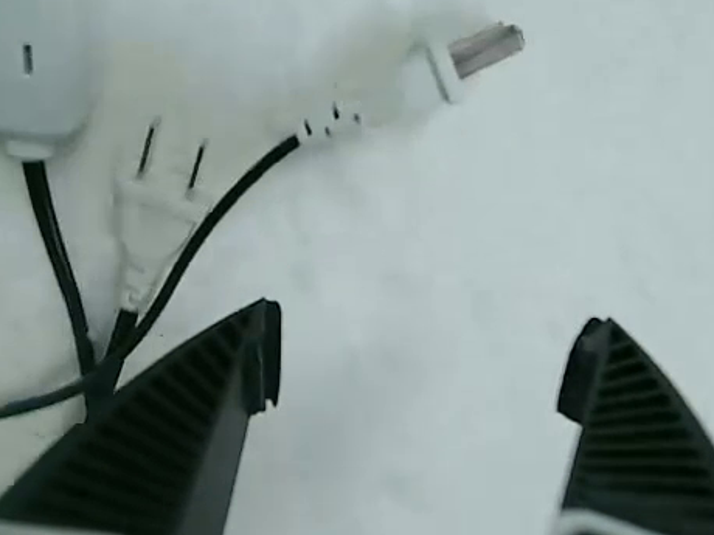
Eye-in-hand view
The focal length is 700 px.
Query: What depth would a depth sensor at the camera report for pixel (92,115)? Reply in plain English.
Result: Its depth is about 7.0 inches.
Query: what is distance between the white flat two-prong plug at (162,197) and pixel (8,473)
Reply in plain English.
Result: 4.6 inches or so.
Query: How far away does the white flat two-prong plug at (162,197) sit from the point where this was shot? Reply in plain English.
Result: 7.4 inches.
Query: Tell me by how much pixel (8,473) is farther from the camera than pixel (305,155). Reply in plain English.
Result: That's about 1.7 inches.
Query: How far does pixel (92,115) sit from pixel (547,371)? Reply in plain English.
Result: My estimate is 5.8 inches.
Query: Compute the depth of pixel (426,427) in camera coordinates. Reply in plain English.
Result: 8.7 inches.
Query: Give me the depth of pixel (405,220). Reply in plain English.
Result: Approximately 7.6 inches.
